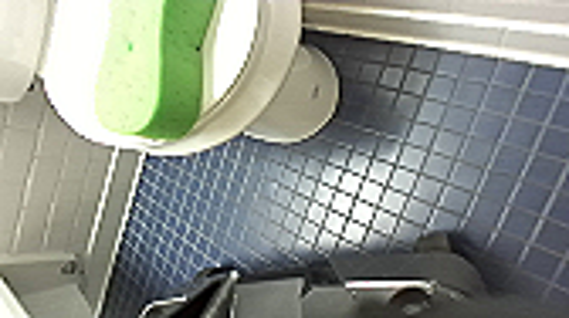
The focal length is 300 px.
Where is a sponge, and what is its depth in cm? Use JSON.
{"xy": [150, 69], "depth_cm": 30.1}
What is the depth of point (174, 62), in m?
0.31
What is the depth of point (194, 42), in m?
0.33
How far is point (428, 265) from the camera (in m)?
0.43
